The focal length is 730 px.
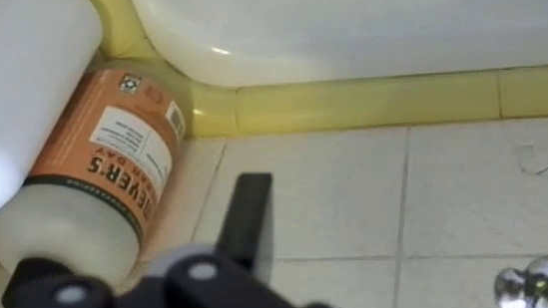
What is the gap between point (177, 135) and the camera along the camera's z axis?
1.325 ft

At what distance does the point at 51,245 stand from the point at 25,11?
4.33 inches

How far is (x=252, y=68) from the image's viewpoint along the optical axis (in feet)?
1.41

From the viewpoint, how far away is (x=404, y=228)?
1.167 feet

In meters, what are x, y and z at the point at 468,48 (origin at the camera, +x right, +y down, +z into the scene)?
(0.107, -0.058, 0.394)

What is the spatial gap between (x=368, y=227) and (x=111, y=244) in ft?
0.40

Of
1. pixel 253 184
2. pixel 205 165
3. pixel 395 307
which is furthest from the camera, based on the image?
pixel 205 165

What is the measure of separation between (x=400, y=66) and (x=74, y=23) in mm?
175

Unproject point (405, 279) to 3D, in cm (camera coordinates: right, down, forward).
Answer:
(6.0, 5.7, 33.4)

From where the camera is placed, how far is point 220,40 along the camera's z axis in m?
0.43

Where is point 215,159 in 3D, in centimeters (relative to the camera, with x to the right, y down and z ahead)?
(-3.4, 0.3, 42.8)

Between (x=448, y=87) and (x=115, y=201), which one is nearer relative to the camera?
(x=115, y=201)

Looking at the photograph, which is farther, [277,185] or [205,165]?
[205,165]

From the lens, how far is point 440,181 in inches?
14.63

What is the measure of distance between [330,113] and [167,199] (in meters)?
0.10

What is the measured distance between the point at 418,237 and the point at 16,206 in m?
0.18

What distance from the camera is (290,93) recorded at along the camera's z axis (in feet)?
1.41

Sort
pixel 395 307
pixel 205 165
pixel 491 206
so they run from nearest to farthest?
1. pixel 395 307
2. pixel 491 206
3. pixel 205 165

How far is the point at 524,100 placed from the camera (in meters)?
0.39

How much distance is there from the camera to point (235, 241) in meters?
0.13

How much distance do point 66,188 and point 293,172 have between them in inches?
4.85

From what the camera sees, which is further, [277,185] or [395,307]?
[277,185]

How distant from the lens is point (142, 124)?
37.9 cm
